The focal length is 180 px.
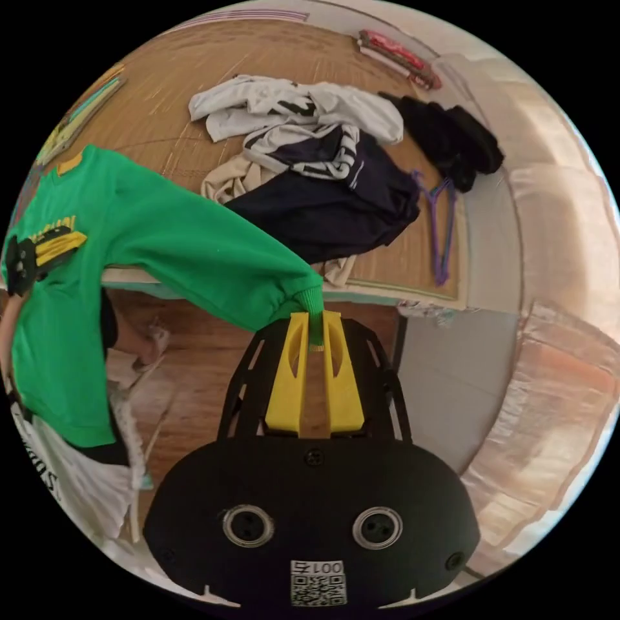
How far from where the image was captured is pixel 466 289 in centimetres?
52.2

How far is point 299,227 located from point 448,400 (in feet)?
3.496

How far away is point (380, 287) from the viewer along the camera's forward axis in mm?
383

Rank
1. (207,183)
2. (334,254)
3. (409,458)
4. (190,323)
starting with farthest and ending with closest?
1. (190,323)
2. (334,254)
3. (207,183)
4. (409,458)

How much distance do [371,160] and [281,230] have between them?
0.239m

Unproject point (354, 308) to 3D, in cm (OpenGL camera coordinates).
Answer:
(23.1, 3.8, -97.9)

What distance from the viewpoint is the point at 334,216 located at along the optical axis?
0.274 m

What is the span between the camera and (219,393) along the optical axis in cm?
79.6

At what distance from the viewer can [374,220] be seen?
1.009 feet

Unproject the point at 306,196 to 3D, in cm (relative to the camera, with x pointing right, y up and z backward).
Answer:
(-0.9, 18.3, -24.7)

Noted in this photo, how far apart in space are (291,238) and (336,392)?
250 mm

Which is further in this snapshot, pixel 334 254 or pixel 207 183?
pixel 334 254

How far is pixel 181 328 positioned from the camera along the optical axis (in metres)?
0.694

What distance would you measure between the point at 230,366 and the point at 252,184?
78.0 cm

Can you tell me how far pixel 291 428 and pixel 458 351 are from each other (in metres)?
1.000

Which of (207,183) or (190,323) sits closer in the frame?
(207,183)

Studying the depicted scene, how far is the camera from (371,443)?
47mm

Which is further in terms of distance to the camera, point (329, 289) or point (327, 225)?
point (329, 289)

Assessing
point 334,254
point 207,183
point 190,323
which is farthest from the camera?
point 190,323

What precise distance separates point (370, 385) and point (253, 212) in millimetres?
258

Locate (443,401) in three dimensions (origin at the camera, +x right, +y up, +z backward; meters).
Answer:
(0.715, -0.468, -0.769)

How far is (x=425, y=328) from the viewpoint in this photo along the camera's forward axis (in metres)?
0.898

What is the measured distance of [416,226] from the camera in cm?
39.4
